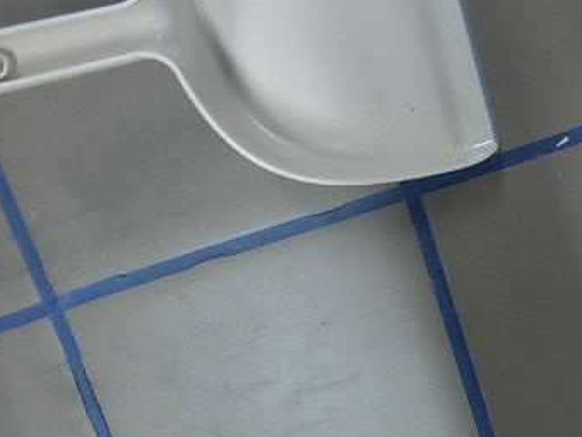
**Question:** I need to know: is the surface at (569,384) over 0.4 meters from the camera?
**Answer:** Yes

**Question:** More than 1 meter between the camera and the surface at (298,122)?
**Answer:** No

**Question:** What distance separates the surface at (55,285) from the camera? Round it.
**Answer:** ~0.52 meters

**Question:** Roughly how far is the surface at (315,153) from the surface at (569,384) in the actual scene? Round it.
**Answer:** ~0.22 meters

